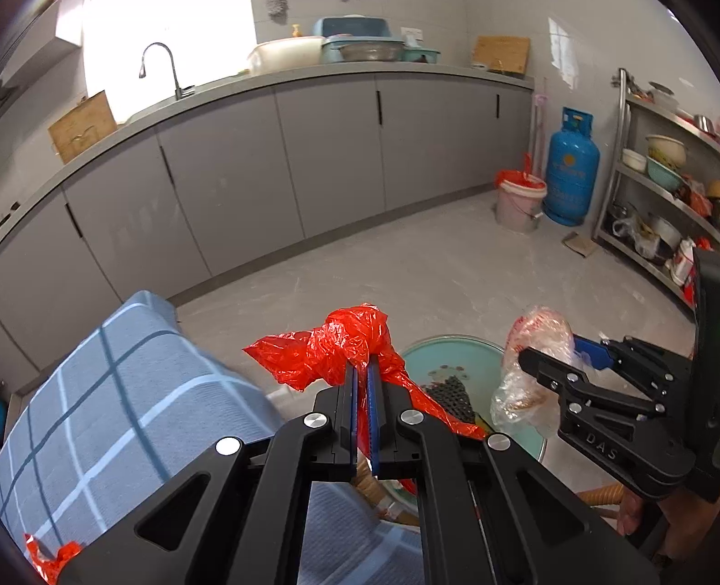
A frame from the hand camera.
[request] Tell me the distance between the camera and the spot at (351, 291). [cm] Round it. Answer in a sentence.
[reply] The depth is 103 centimeters.
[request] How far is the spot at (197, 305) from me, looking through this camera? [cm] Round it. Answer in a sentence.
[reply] Its depth is about 105 centimeters.
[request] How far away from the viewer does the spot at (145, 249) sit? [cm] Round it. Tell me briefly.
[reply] 82 centimeters, roughly.
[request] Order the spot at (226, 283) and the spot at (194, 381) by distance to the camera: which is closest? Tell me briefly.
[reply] Should be the spot at (194, 381).
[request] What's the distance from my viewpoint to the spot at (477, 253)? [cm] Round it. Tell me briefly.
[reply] Around 113 centimeters.
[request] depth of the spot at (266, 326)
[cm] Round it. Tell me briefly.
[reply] Maybe 93 centimeters.
